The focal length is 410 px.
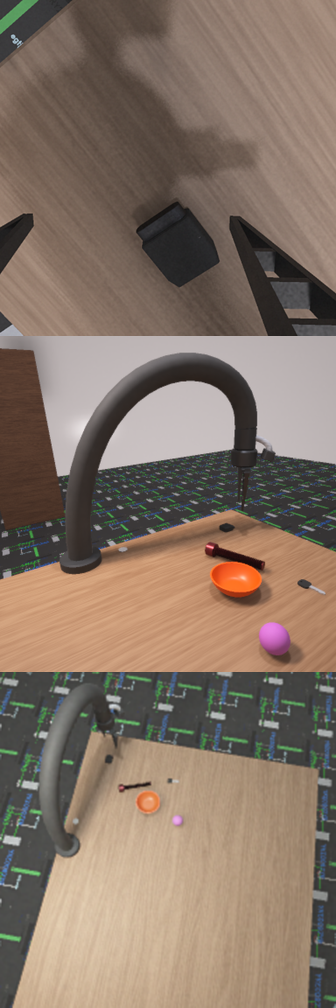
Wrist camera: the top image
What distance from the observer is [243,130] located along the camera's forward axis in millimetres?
190

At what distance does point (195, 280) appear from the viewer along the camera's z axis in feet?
0.694

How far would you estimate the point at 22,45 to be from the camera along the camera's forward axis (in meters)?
0.180

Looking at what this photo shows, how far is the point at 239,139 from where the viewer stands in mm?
192

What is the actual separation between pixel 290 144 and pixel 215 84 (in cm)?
4.5

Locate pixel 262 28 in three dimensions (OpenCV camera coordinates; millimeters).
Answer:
(40, -60, 179)

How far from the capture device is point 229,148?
0.632 feet

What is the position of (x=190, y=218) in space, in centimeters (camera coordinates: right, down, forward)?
(1.0, 2.3, 18.9)

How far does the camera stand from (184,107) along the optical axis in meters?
0.187

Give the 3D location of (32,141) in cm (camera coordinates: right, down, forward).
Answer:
(-6.4, -1.3, 19.1)

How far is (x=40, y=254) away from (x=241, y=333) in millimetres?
114

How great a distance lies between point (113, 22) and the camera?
0.177 metres

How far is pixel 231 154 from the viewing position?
0.194 metres

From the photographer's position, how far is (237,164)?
0.639ft
